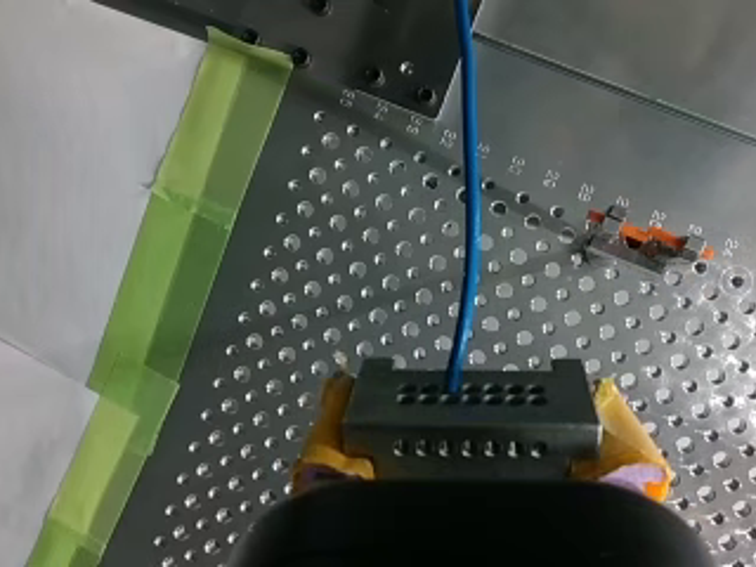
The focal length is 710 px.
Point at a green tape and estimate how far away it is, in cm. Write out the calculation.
Position in the image: (209, 161)
Endpoints: (119, 296), (197, 324)
Span in the image = sqrt((197 - 119)**2 + (324 - 296)**2) = 83 px
Real span ~ 4.8 cm
Depth = focal length * real span / span in the image = 710 * 4.8 / 83 = 41.1 cm
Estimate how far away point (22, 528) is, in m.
0.424
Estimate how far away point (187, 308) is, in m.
0.404
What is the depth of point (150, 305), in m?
0.407
